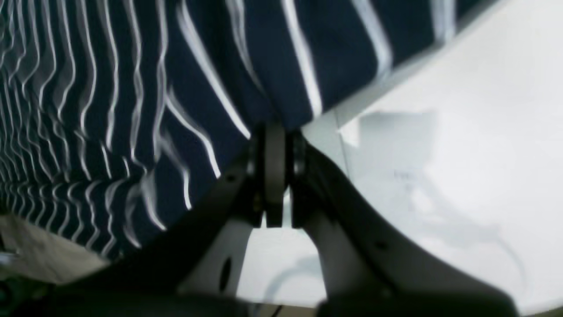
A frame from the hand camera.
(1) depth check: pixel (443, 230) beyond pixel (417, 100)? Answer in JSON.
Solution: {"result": true}
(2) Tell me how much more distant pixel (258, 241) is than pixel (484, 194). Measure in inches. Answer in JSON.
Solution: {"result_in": 2.7}
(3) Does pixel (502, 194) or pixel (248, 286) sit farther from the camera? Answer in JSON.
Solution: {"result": "pixel (248, 286)"}
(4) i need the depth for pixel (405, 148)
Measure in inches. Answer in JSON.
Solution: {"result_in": 5.5}
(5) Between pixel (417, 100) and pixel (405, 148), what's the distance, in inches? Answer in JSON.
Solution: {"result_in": 1.1}
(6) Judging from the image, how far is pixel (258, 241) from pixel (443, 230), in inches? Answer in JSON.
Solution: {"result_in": 5.4}
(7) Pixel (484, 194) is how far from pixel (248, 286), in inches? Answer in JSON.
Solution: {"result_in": 8.0}
